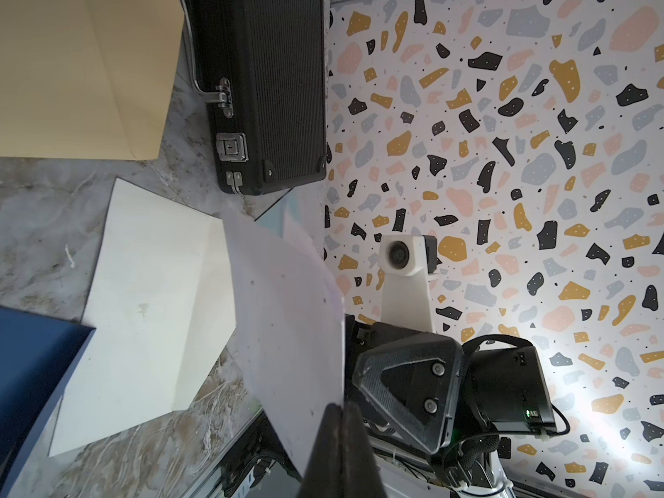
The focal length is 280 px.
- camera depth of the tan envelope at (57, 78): 8.3 inches
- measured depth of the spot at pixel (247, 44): 11.4 inches
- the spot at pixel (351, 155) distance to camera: 25.8 inches
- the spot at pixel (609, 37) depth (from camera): 18.4 inches
